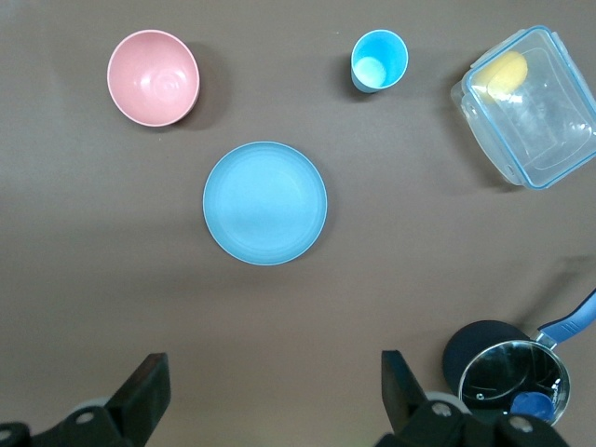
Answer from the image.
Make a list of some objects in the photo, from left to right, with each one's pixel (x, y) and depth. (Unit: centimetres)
1. pink bowl: [153, 77], 56.3 cm
2. blue plate: [264, 203], 59.6 cm
3. blue cup: [379, 59], 54.0 cm
4. yellow object: [499, 78], 51.1 cm
5. clear plastic container: [525, 101], 51.7 cm

